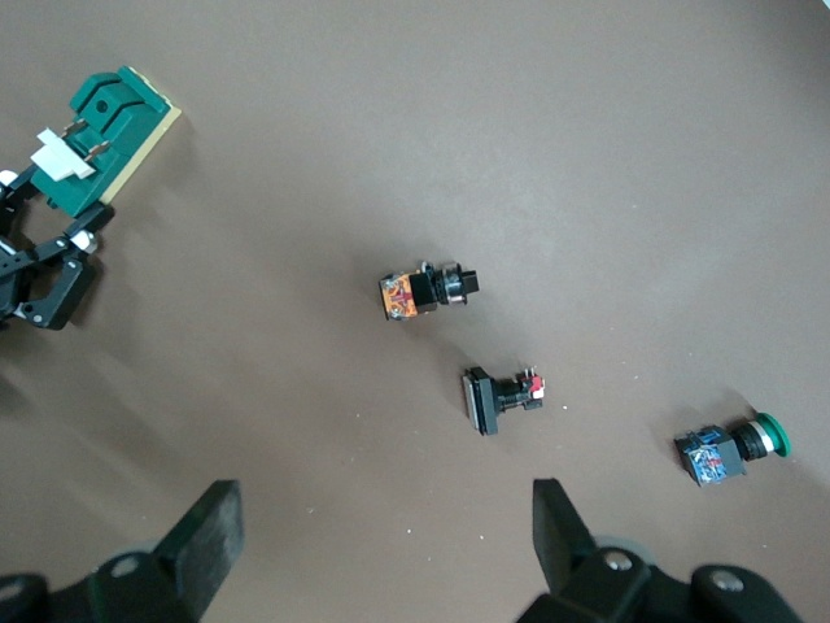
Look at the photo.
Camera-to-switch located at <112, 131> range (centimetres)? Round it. 37 cm
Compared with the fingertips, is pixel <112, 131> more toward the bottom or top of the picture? top
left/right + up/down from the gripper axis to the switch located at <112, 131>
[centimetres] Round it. left 21 cm; up 17 cm
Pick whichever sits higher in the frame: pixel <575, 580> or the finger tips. the finger tips
